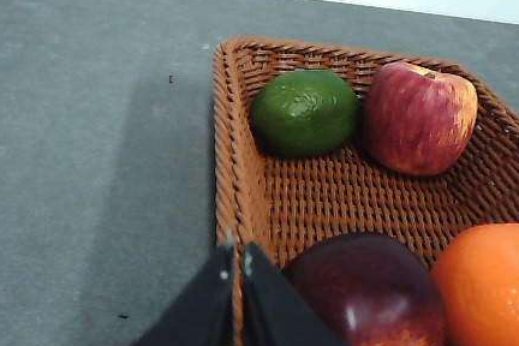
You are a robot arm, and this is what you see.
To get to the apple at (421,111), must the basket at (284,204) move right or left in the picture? Right
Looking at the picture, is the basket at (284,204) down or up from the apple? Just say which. Down
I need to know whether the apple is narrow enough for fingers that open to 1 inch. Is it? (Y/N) N
